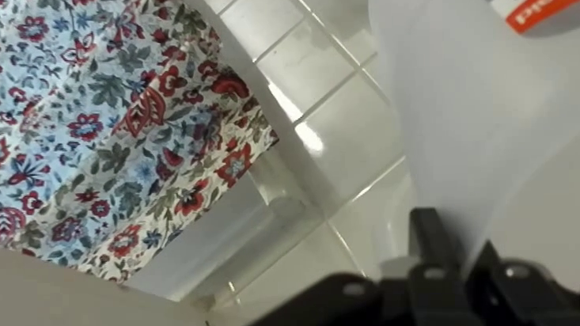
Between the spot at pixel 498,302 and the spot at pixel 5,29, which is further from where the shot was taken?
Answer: The spot at pixel 5,29 is further.
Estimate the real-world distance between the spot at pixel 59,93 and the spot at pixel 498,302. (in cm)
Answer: Close to 67.7 cm.
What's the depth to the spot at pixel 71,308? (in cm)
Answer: Roughly 39.9 cm from the viewpoint.
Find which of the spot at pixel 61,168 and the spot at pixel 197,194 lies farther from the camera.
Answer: The spot at pixel 61,168 is more distant.
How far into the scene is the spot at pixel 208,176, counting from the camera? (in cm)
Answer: Close to 56.3 cm.
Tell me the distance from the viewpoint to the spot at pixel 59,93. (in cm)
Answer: Roughly 70.9 cm.
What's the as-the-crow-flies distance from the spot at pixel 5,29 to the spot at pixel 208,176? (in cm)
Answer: 46.7 cm
